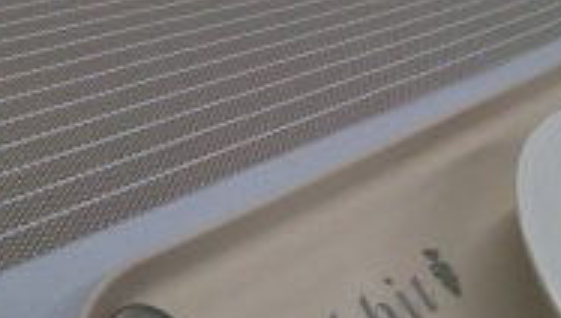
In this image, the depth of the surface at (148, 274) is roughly 18.1 centimeters.
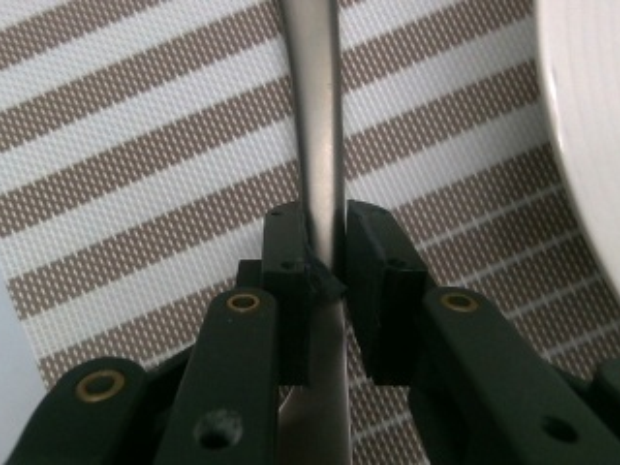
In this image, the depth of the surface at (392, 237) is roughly 8.3 centimeters.
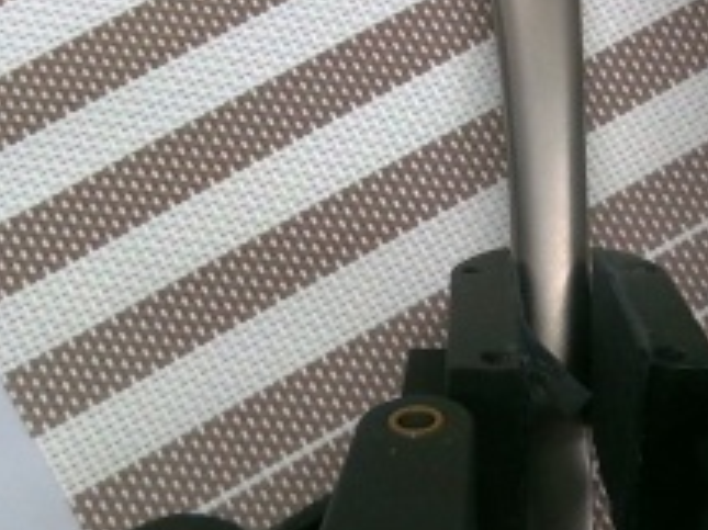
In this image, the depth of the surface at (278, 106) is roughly 12.6 centimeters.
